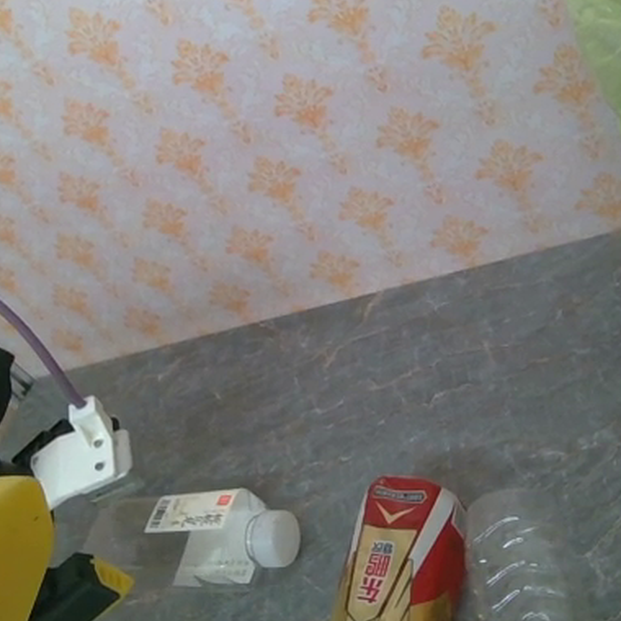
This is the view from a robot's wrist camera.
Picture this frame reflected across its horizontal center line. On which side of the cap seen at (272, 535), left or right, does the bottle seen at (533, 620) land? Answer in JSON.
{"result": "right"}
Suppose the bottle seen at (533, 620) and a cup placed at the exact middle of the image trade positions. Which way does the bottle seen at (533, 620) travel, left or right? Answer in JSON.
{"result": "left"}
